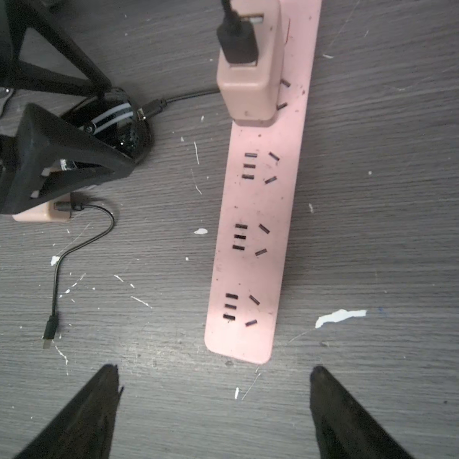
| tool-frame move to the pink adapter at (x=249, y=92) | Right 11mm; up 88mm; forward 75mm |
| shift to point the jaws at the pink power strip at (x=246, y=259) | Right 13mm; up 0mm |
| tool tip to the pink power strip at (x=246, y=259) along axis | 76mm |
